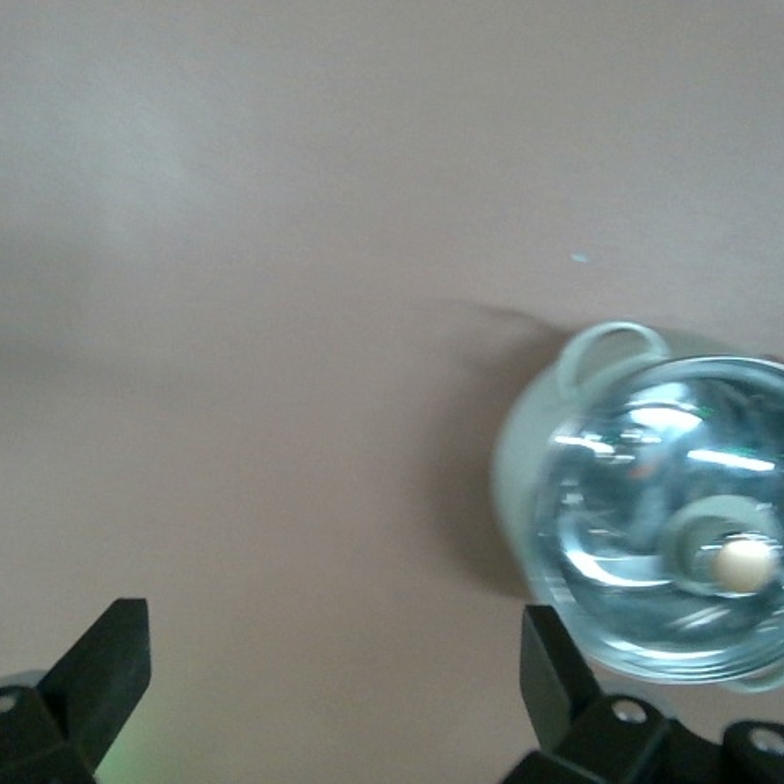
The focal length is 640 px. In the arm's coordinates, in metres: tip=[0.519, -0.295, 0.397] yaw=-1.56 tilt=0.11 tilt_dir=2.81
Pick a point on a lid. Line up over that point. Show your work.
Lid: pixel (706, 531)
Spot straight below the gripper: (380, 384)
Offset right in the picture ≈ 0.205 m
Offset up in the picture ≈ -0.066 m
Picture right, in the arm's axes = (cos(yaw), sin(yaw)) = (cos(-1.56), sin(-1.56)) = (0.011, -1.000)
Picture up, in the arm's axes = (-sin(yaw), cos(yaw)) = (1.000, 0.011)
Move = offset right × picture right + offset up × picture up = 0.205 × (0.011, -1.000) + (-0.066) × (1.000, 0.011) = (-0.064, -0.206) m
Goal = tip + move = (0.519, -0.295) + (-0.064, -0.206) = (0.455, -0.501) m
Distance to move = √((-0.064)² + (-0.206)²) = 0.216 m
Lined up already (within 0.02 m)? 0.216 ≥ 0.02, so no
